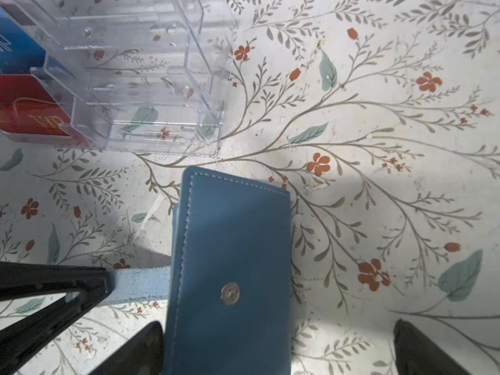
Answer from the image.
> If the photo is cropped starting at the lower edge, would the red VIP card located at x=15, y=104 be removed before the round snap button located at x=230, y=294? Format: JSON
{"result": "no"}
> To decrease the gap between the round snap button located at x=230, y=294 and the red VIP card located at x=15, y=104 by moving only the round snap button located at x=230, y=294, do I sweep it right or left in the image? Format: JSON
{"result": "left"}
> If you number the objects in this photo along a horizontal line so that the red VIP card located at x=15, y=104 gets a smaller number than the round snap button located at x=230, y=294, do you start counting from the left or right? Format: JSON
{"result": "left"}
